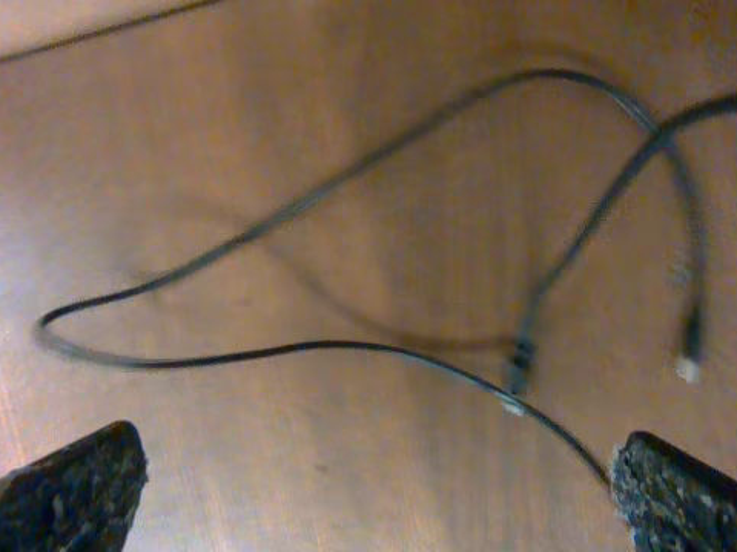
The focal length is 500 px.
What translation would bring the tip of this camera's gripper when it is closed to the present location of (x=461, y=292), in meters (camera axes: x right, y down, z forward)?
(0.037, -0.027, 0.120)

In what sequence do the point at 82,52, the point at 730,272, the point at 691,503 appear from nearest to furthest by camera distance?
the point at 691,503
the point at 730,272
the point at 82,52

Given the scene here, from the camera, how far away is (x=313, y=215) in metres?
0.222

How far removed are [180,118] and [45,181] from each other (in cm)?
7.1

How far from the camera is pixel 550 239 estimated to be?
0.210 meters

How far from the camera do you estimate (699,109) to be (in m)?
0.202

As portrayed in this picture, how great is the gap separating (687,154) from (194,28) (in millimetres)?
222

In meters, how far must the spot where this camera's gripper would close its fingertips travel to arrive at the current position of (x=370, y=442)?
0.131

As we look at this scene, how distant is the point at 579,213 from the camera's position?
0.685ft

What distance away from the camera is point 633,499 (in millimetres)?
90

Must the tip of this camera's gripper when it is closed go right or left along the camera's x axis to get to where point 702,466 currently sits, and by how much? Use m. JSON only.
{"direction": "right", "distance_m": 0.049}

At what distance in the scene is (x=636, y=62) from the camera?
0.205 metres

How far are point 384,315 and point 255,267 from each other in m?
0.061

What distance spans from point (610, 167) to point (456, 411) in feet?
0.406

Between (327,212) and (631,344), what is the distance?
14.3 centimetres

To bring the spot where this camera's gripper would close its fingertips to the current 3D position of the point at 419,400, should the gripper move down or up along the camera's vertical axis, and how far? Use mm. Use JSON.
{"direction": "down", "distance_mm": 21}

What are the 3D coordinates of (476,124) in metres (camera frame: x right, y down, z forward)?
(0.047, -0.065, 0.213)

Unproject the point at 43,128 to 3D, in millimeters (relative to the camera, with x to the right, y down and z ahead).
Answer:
(-150, -69, 236)

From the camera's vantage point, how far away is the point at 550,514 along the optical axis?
21.1 centimetres

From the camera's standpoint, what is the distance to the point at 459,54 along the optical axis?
0.701 feet

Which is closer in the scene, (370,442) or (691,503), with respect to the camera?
(691,503)

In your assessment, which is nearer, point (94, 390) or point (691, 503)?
point (691, 503)

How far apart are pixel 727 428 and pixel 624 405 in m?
0.044

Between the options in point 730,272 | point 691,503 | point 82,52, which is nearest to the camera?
point 691,503

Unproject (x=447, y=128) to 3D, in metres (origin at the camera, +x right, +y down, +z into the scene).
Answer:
(0.034, -0.064, 0.215)

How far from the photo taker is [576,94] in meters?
0.208

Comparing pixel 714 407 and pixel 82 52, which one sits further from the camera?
pixel 82 52
